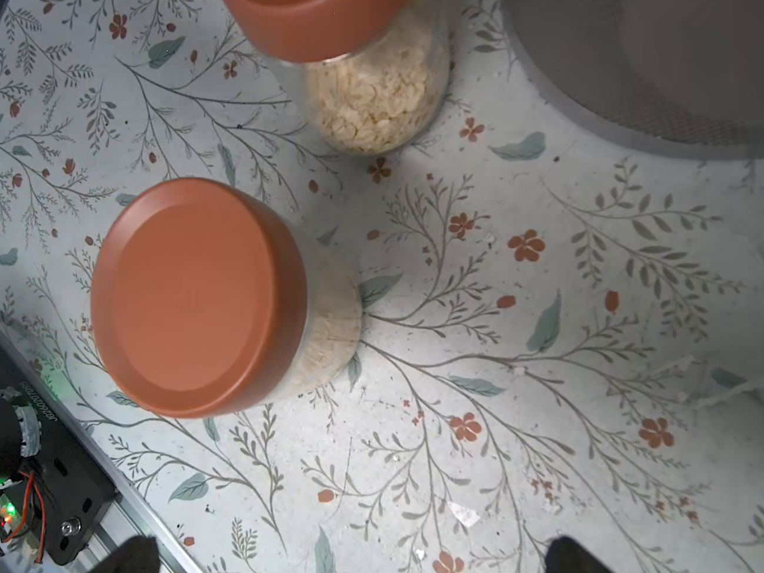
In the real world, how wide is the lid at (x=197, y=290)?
3.2in
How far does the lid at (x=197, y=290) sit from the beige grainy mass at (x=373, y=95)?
4.9in
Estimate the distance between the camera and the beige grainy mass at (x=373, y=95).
7.4in
